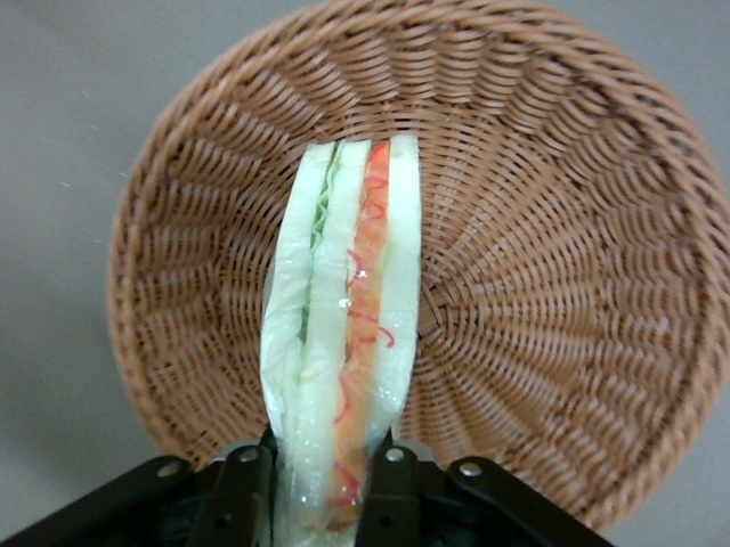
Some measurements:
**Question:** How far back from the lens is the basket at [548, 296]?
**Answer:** About 239 millimetres

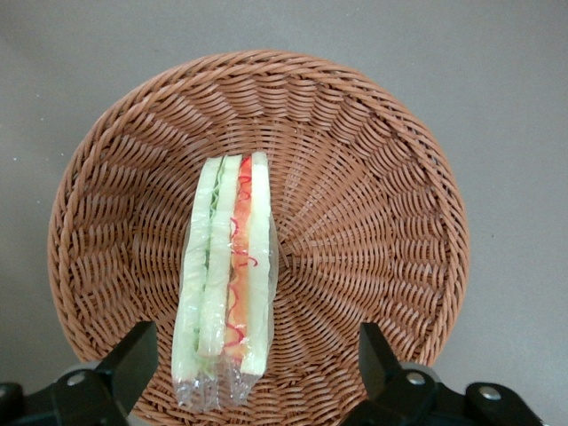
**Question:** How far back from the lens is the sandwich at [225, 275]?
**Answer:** About 194 millimetres

